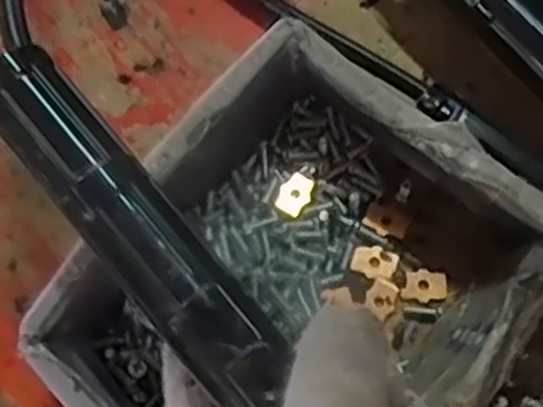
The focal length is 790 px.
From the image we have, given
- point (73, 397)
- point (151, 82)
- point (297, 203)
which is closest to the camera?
point (73, 397)

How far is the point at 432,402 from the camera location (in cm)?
29.4

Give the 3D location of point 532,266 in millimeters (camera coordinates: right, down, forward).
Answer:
(99, 24, 296)

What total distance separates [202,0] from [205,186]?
0.107 meters

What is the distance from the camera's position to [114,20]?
1.298ft

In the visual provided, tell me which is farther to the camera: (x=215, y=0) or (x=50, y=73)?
(x=215, y=0)

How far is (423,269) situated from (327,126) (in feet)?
0.256

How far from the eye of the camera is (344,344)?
219mm

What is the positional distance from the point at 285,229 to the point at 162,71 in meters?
0.106

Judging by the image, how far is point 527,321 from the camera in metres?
0.297

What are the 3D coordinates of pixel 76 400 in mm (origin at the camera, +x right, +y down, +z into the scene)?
(-68, 68, 276)

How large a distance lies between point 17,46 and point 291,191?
132 mm

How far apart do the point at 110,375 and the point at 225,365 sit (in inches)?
3.98

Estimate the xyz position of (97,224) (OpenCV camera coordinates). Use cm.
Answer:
(-5.5, 0.7, 24.9)

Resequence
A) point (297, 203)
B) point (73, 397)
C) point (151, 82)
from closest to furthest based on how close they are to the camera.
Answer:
1. point (73, 397)
2. point (297, 203)
3. point (151, 82)

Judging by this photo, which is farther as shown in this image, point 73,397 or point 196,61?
point 196,61

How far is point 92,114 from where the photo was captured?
26.5 cm

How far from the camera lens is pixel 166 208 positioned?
0.836ft

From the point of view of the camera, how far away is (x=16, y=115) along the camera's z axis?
0.829ft

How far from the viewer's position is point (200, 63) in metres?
0.384

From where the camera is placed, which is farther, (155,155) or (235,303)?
(155,155)

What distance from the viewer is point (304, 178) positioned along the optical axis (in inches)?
13.75

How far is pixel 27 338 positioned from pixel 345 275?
0.135 metres
